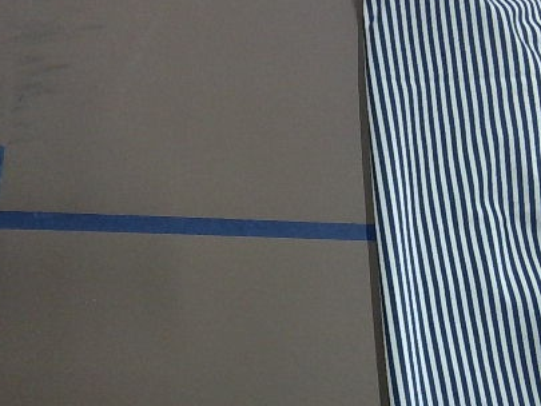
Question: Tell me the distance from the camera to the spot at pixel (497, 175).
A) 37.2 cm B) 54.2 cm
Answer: A) 37.2 cm

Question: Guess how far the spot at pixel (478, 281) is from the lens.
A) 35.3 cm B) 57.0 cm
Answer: A) 35.3 cm

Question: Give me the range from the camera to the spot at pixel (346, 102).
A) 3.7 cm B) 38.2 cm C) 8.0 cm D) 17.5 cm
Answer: B) 38.2 cm

